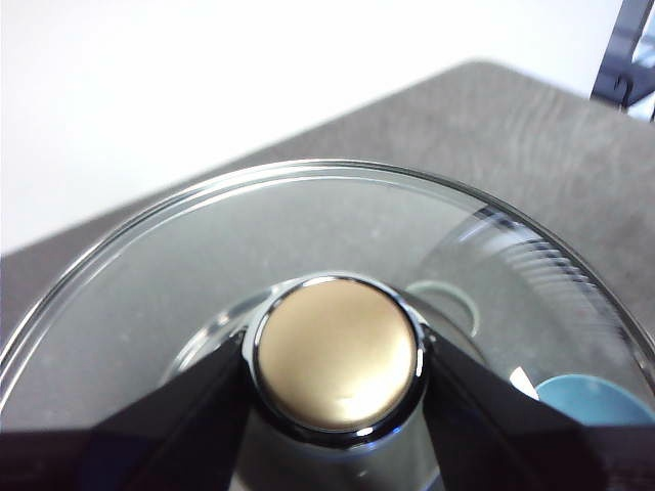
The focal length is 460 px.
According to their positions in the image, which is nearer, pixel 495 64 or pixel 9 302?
pixel 9 302

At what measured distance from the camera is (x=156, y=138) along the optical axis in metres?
0.669

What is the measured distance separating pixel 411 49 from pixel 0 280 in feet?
2.512

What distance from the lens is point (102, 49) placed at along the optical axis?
563 mm

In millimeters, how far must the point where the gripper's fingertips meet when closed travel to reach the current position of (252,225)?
86

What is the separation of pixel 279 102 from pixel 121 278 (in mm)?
640

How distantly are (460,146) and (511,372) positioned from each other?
561 mm

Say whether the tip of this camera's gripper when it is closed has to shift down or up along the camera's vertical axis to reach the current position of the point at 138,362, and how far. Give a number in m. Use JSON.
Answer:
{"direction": "down", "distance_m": 0.020}

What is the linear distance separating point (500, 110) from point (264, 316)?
33.11 inches

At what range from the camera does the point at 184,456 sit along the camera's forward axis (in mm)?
82

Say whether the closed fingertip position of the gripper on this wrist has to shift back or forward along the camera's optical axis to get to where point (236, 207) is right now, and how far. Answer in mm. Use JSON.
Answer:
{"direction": "forward", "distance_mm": 64}

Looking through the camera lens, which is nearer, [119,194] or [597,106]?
[119,194]

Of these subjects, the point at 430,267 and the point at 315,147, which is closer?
the point at 430,267

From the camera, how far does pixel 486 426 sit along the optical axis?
0.083 m

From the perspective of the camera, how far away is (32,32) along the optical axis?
1.669 ft

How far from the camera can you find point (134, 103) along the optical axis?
62.2 cm

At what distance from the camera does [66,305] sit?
0.167 metres

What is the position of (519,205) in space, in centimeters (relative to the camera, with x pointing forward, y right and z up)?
(65.7, 26.0, 5.8)

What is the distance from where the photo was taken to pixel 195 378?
0.097 metres

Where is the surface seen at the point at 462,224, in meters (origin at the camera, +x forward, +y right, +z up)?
(0.201, 0.055, 0.009)

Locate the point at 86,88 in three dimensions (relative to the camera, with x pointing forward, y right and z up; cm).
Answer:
(57.6, -30.6, 19.5)

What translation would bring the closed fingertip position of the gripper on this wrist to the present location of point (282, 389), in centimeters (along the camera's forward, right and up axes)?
(-3.8, -1.1, -0.2)

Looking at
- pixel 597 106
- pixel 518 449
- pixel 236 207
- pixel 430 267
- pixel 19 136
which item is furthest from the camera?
pixel 597 106

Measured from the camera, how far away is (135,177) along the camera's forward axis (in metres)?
0.685

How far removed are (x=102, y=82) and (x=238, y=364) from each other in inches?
23.33

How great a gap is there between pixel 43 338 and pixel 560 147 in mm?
773

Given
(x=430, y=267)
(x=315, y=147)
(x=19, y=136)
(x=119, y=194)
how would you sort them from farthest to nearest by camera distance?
(x=315, y=147), (x=119, y=194), (x=19, y=136), (x=430, y=267)
